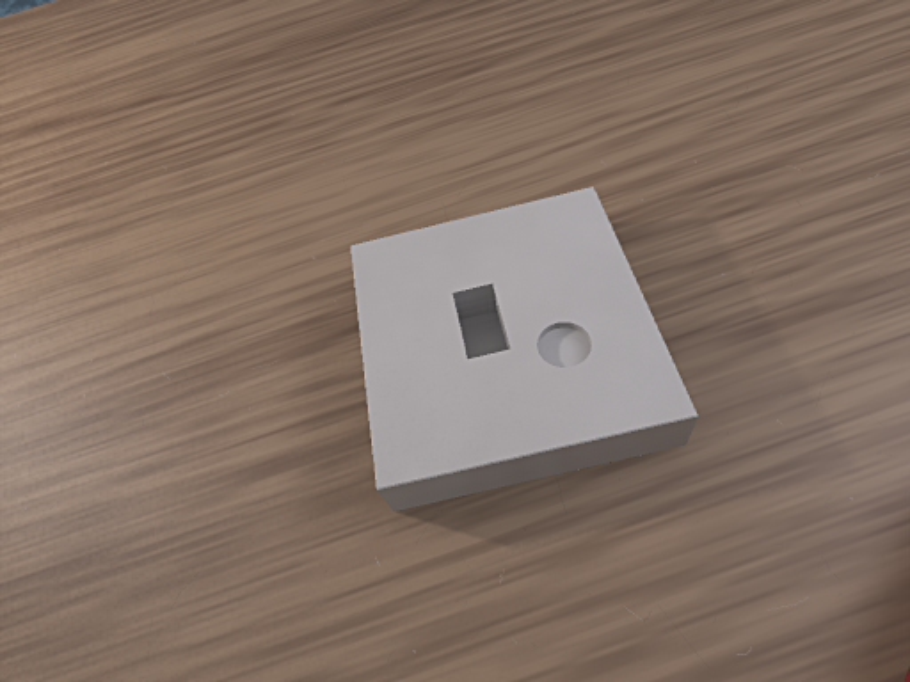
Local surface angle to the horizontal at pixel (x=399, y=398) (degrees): 0
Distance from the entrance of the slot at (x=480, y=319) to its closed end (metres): 0.02
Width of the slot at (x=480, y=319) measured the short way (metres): 0.02
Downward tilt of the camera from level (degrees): 56
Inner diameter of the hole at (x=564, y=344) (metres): 0.02
